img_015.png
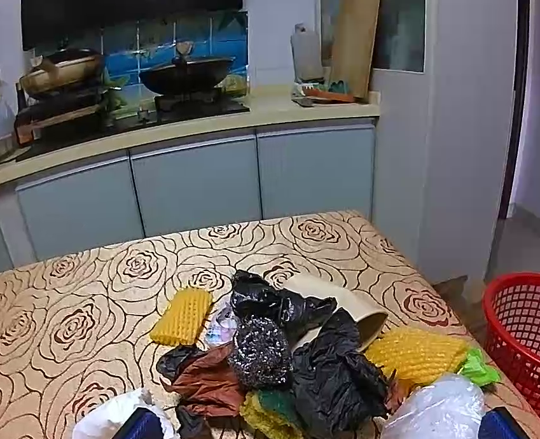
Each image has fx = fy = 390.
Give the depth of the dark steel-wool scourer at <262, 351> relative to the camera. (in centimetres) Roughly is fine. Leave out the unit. 25
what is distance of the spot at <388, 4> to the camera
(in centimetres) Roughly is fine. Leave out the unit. 102
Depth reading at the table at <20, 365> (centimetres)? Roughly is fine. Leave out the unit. 35
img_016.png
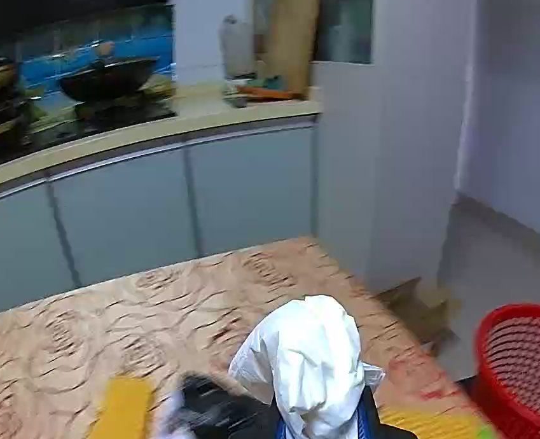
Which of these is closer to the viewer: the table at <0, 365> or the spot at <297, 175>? table at <0, 365>
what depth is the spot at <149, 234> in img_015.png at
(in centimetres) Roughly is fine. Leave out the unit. 113
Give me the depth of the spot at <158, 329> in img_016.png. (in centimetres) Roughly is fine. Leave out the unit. 39
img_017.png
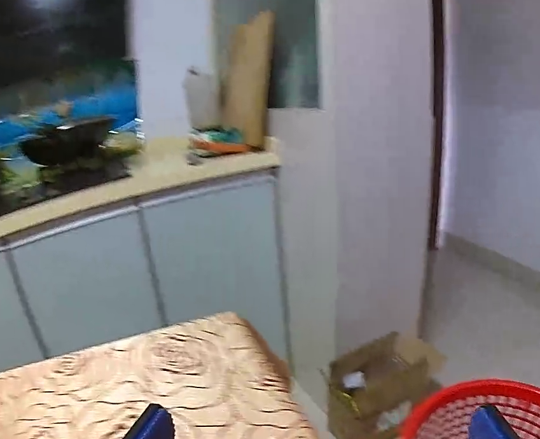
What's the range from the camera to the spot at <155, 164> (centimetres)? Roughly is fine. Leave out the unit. 112
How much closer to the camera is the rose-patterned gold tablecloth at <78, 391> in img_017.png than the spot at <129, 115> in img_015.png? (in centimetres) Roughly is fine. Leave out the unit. 95
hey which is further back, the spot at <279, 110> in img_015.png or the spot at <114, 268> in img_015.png spot at <279, 110> in img_015.png
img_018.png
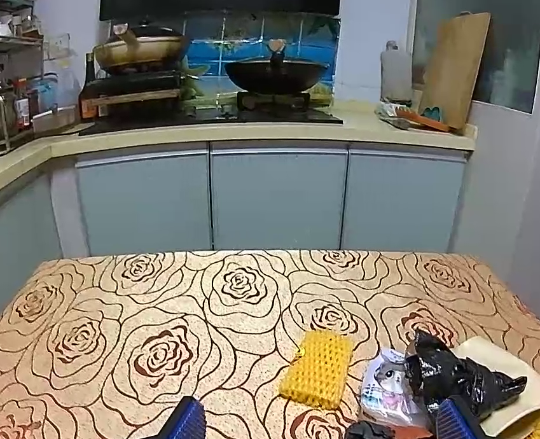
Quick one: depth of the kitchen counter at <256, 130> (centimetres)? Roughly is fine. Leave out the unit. 98
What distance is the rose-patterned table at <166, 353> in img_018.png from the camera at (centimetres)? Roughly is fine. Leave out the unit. 33
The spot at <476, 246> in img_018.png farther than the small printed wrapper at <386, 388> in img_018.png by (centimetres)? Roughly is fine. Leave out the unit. 79
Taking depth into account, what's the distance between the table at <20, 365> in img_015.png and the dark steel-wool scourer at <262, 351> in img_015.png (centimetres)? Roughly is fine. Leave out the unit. 30
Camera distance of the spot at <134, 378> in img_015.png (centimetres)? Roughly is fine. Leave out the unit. 33
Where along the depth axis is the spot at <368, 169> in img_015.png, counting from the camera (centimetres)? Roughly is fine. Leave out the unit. 124
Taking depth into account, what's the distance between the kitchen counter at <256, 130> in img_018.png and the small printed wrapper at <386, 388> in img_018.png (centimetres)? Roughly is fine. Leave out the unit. 81
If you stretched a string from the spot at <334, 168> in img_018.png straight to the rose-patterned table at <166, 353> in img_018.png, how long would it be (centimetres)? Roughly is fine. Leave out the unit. 79
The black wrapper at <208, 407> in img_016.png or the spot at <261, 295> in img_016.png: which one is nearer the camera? black wrapper at <208, 407> in img_016.png
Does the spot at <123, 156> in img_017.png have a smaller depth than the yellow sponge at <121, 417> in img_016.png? no
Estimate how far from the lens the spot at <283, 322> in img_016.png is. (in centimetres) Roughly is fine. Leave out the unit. 11
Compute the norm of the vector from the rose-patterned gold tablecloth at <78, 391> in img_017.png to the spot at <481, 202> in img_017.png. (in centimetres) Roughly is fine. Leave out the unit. 221
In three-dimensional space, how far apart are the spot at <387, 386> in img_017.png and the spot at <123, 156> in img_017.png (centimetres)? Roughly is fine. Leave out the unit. 114
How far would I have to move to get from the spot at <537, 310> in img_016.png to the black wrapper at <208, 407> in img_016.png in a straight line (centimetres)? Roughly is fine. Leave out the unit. 41
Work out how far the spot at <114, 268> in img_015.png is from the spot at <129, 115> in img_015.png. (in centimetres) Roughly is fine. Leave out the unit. 94
